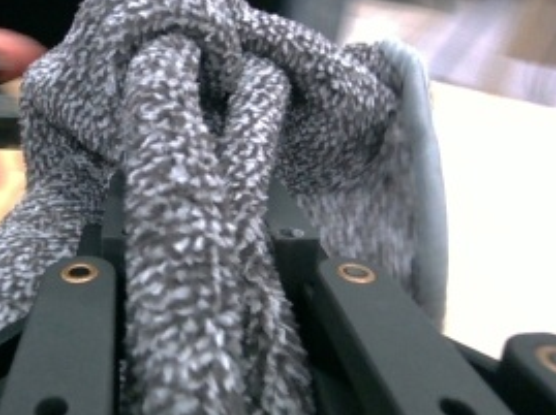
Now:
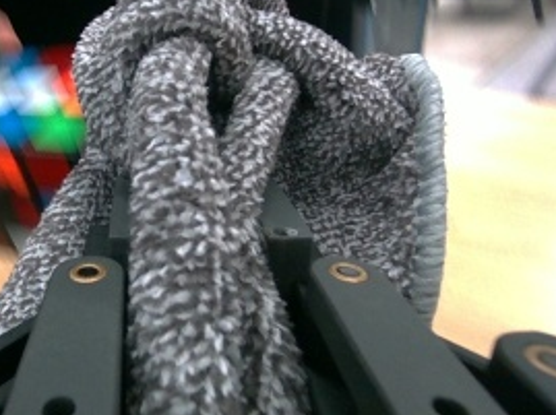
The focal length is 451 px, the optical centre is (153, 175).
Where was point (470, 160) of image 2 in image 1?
hidden
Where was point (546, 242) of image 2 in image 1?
[471, 221]
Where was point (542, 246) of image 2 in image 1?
[468, 225]
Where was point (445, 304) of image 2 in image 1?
hidden
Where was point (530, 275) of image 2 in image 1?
[459, 252]
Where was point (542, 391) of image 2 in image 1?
on the gripper
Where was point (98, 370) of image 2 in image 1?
on the gripper
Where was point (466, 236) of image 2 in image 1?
hidden
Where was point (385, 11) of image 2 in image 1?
out of view
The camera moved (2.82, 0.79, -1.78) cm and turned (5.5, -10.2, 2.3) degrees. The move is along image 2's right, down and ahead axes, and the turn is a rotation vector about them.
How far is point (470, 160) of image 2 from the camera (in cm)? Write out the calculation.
In image 1: hidden, so can't triangulate
Estimated depth ≈ 37.9 cm
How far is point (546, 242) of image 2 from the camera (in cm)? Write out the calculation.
In image 1: (471, 221)
Lens distortion: small
Without the rotation = (471, 221) rotated by (-5.5, 10.2, -2.3) degrees = (619, 260)
Shift in x = 619 - 546 = 73 px
Pixels from centre = 619 - 153 = 466 px
Depth = (focal length * move right - pixels from centre * move ahead) / shift = (451 * 2.82 - 466 * (-1.78)) / 73 = (1271.82 - (-829.48)) / 73 = 2101.3 / 73 = 28.8 cm
